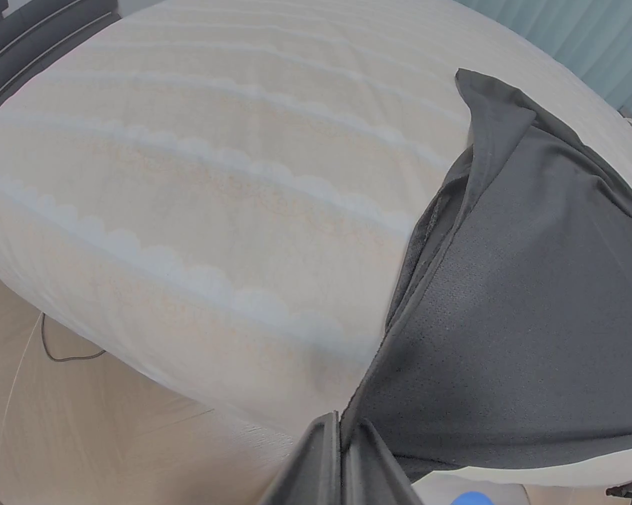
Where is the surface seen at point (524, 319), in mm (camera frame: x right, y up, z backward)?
(129, -38, -127)

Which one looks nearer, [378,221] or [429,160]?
[378,221]

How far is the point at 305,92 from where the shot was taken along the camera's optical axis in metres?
0.201

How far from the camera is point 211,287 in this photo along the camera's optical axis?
0.120 metres

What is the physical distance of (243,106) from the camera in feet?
0.602

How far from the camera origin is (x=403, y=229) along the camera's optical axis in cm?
14.6

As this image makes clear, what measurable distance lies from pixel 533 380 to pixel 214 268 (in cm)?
19.4

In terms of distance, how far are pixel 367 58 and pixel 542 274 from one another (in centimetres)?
27.1

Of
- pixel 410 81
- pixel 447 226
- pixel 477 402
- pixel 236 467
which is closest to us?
pixel 477 402

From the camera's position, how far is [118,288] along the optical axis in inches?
4.65

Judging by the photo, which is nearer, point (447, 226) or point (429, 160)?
point (447, 226)

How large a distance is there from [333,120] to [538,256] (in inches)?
7.02

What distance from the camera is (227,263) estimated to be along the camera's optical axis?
12.5 cm

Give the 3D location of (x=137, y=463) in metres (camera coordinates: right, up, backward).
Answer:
(-0.362, -0.391, -0.345)

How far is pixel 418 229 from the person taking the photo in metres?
0.146

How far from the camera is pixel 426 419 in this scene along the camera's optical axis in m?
0.106

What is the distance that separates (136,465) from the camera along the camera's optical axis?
343mm

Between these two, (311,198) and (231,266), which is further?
(311,198)

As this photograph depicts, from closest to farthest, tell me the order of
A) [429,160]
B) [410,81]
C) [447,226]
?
[447,226]
[429,160]
[410,81]

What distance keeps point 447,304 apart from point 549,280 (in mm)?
95

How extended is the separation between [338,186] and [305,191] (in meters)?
0.021

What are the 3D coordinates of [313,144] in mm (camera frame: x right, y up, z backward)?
(-3, 73, -170)

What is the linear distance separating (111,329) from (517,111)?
1.358 feet
